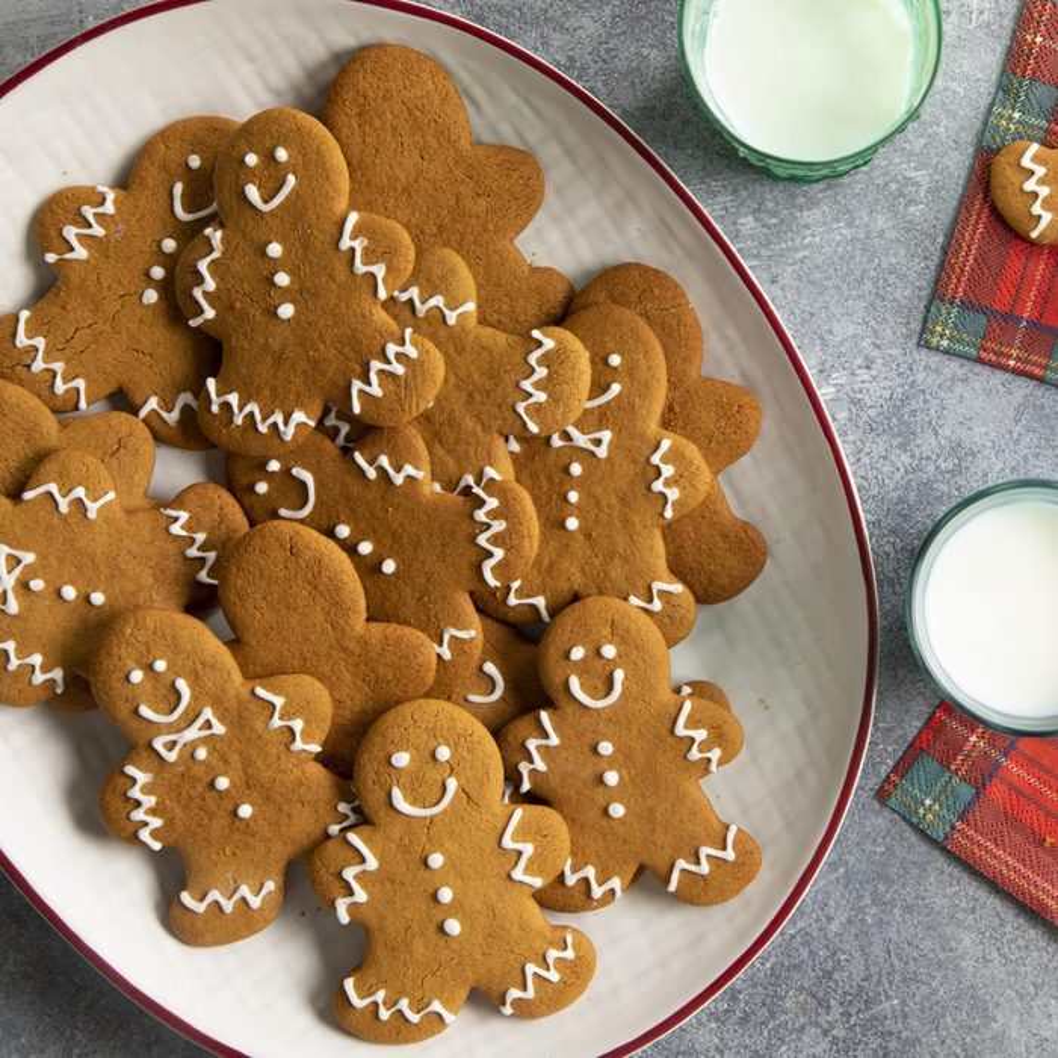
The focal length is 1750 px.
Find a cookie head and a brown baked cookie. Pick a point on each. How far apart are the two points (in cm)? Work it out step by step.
Cookie head: at (425, 765), depth ≈ 54.4 cm
Brown baked cookie: at (445, 884), depth ≈ 54.7 cm
Difference across the image ≈ 3.8 cm
Depth difference = 54.7 - 54.4 = 0.3 cm
Straight-line distance = sqrt(difference across the image^2 + depth difference^2) = sqrt(3.8^2 + 0.3^2) = 3.8 cm
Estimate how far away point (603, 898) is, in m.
0.559
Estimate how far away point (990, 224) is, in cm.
58.9
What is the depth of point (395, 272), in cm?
54.0
